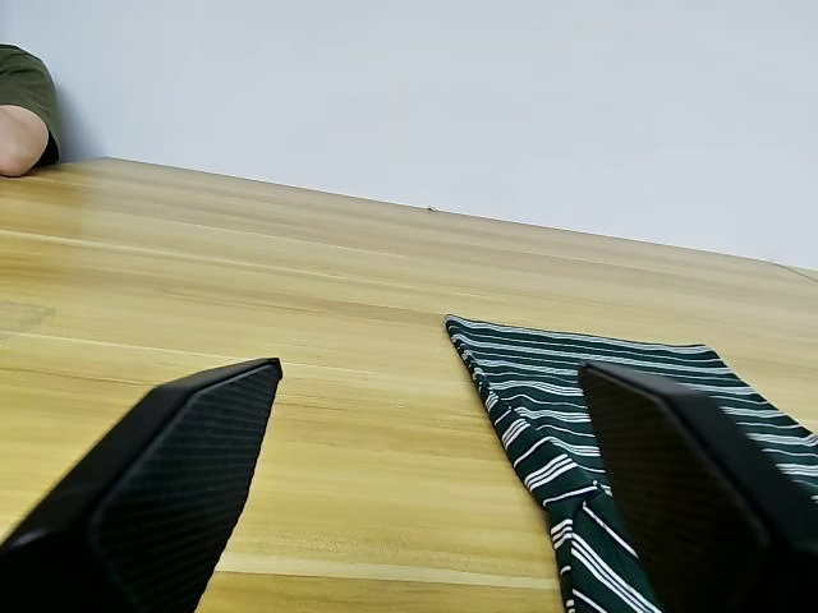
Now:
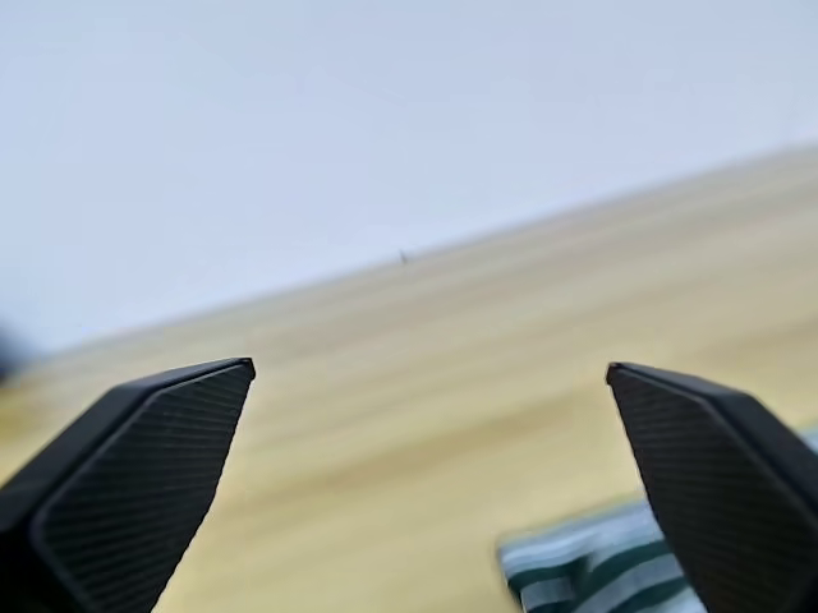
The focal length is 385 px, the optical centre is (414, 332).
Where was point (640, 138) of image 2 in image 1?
[647, 176]
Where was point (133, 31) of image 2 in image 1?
out of view
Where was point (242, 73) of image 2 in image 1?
out of view
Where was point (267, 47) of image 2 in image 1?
out of view
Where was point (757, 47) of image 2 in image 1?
[772, 144]
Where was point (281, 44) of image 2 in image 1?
out of view
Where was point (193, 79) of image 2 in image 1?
out of view
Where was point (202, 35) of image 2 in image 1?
out of view
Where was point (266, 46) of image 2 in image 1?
out of view
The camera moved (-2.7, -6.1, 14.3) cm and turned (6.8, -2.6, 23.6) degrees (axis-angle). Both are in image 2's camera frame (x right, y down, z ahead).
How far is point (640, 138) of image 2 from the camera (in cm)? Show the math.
In image 1: (647, 176)
Lens distortion: small
With the camera's turn undone = (647, 176) rotated by (-6.8, 2.6, -23.6) degrees = (586, 143)
Shift in x = 586 − 640 = -54 px
Pixels from centre = 586 − 414 = 172 px
Depth = (focal length × move right − pixels from centre × move ahead) / shift = (385 × (-2.7) − 172 × 14.3) / (-54) = (-1039.5 − 2459.6) / (-54) = -3499.1 / (-54) = 64.8 cm
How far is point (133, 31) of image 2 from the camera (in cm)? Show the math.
In image 1: out of view, so can't triangulate
Estimated depth ≈ 49.7 cm
